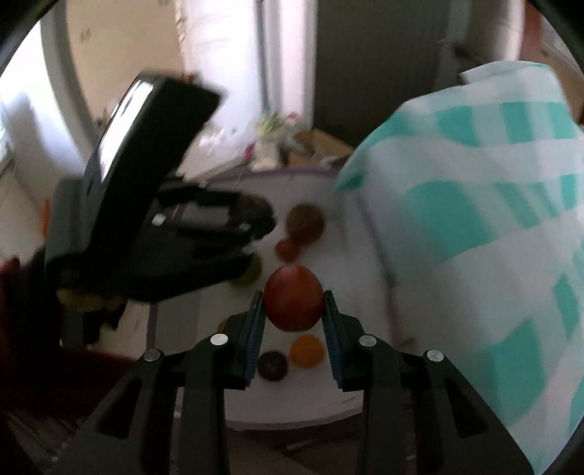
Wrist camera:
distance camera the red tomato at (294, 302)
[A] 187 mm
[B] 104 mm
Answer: [B]
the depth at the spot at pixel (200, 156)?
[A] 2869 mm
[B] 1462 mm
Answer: [B]
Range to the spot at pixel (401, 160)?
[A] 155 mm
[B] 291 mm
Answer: [A]
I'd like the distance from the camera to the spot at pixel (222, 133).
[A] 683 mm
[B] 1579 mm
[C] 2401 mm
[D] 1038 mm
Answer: [B]
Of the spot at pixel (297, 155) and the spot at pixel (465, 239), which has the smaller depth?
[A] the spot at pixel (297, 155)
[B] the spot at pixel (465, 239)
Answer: [B]
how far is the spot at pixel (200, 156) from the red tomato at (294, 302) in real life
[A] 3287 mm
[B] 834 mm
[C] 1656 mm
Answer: [C]
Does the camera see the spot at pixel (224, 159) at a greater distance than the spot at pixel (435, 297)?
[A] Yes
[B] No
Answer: [A]
